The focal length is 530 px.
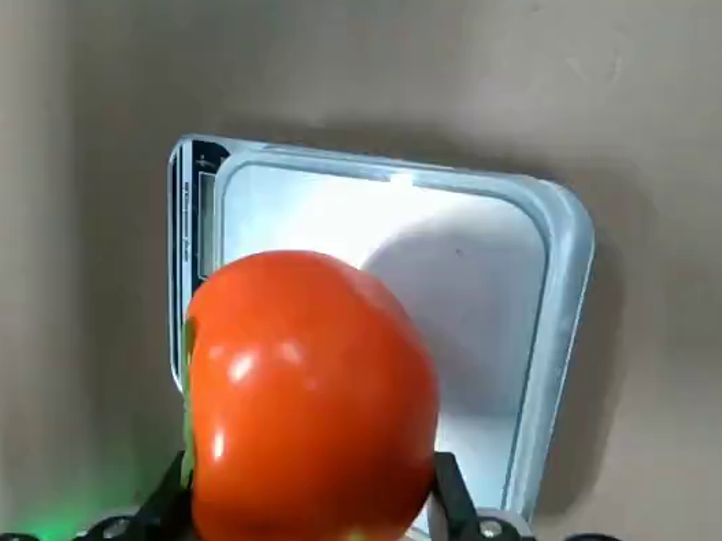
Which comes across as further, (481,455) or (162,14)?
(162,14)

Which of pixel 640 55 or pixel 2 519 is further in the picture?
pixel 2 519

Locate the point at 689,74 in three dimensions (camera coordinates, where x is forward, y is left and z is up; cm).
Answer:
(16.3, -9.9, 5.9)

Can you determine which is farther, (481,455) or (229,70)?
(229,70)

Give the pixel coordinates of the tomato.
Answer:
(311,414)

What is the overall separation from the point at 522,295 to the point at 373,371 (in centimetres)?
6.7

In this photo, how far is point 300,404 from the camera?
11.6cm

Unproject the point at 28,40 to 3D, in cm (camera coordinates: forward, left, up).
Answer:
(33.8, 21.5, 14.9)

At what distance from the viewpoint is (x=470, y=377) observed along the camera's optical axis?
0.19 m

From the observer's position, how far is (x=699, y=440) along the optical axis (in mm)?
181

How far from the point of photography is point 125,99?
30.0 centimetres

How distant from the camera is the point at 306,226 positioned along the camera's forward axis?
0.670ft

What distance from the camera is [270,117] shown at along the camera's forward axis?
24.8cm

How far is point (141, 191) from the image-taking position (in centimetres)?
30.8

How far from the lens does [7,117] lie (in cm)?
37.0

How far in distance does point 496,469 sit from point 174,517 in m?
0.12

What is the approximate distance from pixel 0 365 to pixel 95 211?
230mm

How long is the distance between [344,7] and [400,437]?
0.572ft
